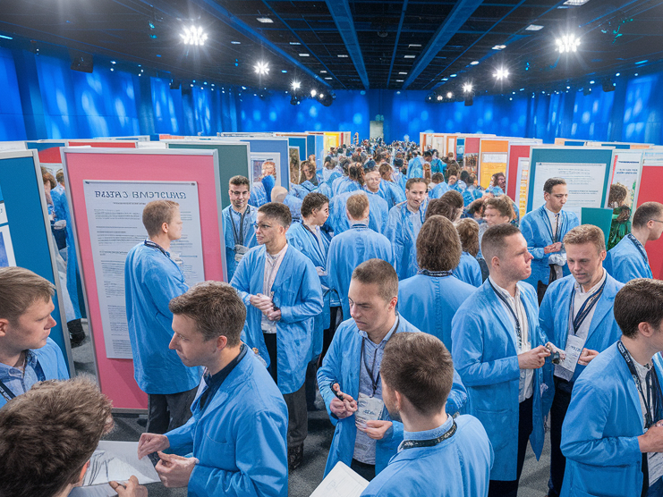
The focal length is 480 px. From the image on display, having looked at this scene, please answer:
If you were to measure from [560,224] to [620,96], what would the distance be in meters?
18.5

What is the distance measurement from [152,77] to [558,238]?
2431 cm

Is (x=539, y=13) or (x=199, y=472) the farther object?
(x=539, y=13)

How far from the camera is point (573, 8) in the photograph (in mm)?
10698

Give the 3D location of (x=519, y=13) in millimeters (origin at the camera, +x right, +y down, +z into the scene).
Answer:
(4687, -5794, 11483)

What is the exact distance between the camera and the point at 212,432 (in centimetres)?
197

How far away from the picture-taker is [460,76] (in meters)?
25.0

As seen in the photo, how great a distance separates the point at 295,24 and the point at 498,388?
13917 mm

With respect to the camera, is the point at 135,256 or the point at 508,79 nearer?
the point at 135,256

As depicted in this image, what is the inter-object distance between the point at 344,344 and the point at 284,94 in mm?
37607

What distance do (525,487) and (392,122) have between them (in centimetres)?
3625

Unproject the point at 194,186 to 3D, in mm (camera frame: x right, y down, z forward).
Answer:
(-1099, -509, 4149)

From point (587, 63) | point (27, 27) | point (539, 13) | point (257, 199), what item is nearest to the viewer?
point (257, 199)

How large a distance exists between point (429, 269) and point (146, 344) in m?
2.06

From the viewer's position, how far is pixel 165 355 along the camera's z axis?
3.53 metres

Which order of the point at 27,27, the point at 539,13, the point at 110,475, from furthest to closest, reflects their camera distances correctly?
the point at 27,27, the point at 539,13, the point at 110,475

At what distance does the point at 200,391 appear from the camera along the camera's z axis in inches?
83.0

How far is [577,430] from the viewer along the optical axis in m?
1.98

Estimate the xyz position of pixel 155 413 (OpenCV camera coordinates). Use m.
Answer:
(-1.30, 1.26, 3.79)

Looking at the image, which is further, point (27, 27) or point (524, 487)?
point (27, 27)

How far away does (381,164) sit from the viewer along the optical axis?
9.43 metres

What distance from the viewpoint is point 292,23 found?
14.2 m

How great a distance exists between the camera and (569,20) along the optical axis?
1153 cm
